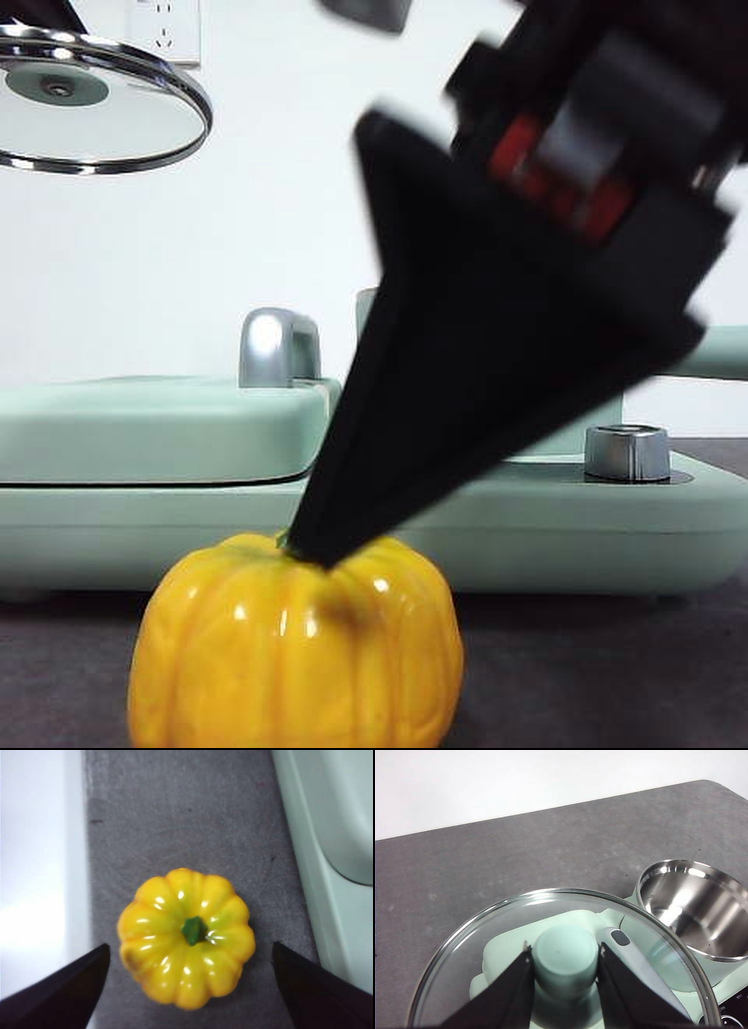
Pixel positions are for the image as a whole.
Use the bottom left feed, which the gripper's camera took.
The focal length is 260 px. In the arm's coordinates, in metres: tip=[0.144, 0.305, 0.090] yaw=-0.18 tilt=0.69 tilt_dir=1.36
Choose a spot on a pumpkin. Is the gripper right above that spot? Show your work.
Pumpkin: pixel (186, 937)
Going straight down, the gripper lands at: (191, 954)
Error right in the image ≈ -0.002 m
Error up in the image ≈ 0.008 m
Image right, in the arm's axes = (cos(yaw), sin(yaw)) = (cos(-0.18), sin(-0.18)) = (0.984, -0.179)
Image up, in the arm's axes = (-sin(yaw), cos(yaw)) = (0.179, 0.984)
Move = error right × image right + error up × image up = -0.002 × (0.984, -0.179) + 0.008 × (0.179, 0.984) = (-0.001, 0.008) m
New position = tip + move = (0.144, 0.305) + (-0.001, 0.008) = (0.143, 0.313) m
Length of the move = √((-0.001)² + 0.008²) = 0.008 m
Lined up (within 0.02 m)? 0.008 < 0.02, so yes
